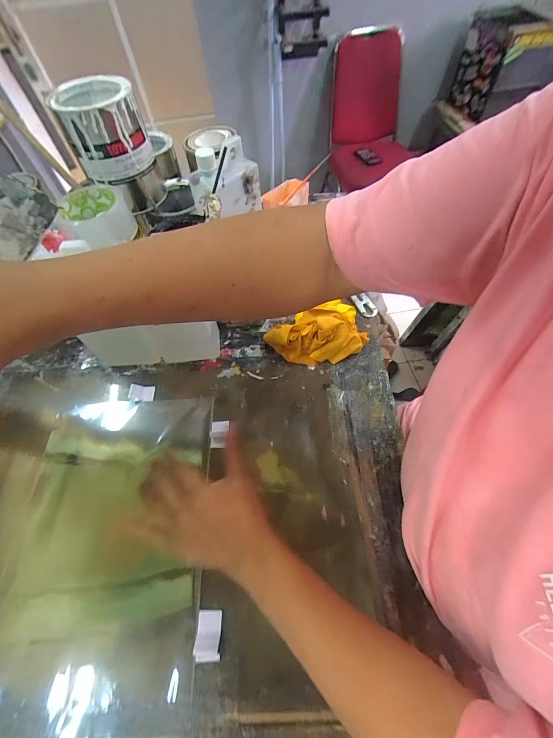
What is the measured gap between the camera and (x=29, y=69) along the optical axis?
52.22 inches

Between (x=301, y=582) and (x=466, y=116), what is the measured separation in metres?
2.36

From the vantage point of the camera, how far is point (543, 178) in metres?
0.19

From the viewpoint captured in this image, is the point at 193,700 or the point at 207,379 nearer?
the point at 193,700

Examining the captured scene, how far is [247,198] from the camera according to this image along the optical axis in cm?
49.3

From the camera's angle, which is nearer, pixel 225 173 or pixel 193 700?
pixel 193 700

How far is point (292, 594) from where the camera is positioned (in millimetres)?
293

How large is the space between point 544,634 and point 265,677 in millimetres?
282

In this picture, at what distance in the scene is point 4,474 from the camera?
462mm

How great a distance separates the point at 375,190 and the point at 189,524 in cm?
33.7

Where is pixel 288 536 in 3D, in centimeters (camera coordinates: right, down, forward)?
(2.2, 29.5, 54.8)

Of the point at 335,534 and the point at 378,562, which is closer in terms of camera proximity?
the point at 378,562

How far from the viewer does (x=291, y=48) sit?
156.1 cm

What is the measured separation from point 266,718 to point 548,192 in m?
0.50

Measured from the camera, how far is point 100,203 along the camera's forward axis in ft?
1.51

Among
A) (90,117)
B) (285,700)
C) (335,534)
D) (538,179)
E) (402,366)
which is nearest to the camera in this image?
(538,179)

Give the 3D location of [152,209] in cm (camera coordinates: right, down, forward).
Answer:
(-19.8, -25.3, 49.5)

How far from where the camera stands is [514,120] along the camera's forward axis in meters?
0.20

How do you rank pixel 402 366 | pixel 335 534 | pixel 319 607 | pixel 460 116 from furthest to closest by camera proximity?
1. pixel 460 116
2. pixel 402 366
3. pixel 335 534
4. pixel 319 607

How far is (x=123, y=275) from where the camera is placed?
0.610ft

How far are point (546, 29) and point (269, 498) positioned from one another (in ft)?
7.58

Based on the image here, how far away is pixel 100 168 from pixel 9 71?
1.62 meters

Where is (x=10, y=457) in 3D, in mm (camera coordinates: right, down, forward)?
(-400, 134, 468)
